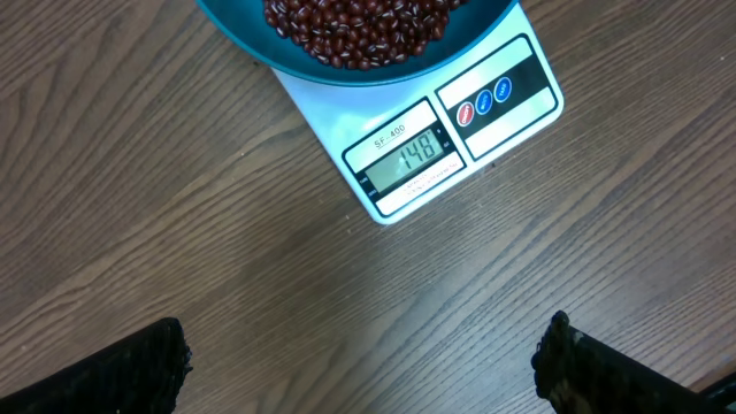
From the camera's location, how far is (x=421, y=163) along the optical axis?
255mm

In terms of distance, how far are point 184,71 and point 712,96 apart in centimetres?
37.7

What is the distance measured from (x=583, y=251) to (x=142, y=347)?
0.973ft

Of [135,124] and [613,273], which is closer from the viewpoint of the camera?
[135,124]

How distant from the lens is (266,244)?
28.0 centimetres

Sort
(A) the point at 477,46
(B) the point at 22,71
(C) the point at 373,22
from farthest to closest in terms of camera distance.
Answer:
(B) the point at 22,71, (A) the point at 477,46, (C) the point at 373,22

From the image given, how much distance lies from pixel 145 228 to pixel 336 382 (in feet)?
0.623

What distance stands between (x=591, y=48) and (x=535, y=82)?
0.057 meters

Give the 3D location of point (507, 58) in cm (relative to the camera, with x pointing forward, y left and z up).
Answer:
(24.0, -8.9, 9.7)

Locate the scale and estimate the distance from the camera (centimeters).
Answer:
[505, 121], 25.2 centimeters

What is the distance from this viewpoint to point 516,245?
0.283 meters

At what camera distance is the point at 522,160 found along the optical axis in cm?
27.3

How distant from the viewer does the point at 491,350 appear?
0.298m

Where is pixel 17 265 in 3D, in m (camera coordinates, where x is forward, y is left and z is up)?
(0.280, 0.266, -0.043)

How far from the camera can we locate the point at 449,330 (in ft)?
0.966

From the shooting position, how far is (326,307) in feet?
0.951

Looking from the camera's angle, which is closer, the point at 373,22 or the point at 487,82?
the point at 373,22

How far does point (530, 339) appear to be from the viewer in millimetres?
297
